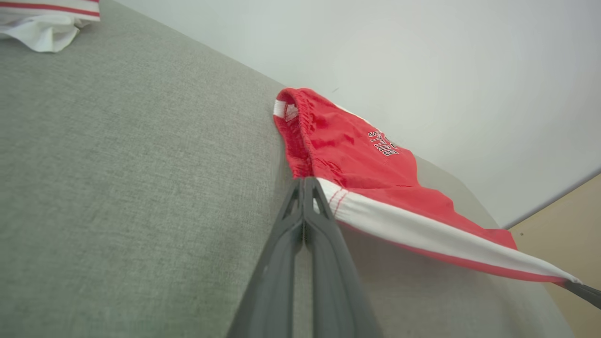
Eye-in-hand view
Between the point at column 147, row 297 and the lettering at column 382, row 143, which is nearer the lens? the point at column 147, row 297
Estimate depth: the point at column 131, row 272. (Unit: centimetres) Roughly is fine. 12 centimetres
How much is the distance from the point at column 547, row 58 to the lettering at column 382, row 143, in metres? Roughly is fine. 0.65 metres
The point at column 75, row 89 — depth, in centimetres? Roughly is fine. 16 centimetres
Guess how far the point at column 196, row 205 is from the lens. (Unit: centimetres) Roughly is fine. 15 centimetres
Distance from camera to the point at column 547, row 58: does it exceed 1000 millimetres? nope
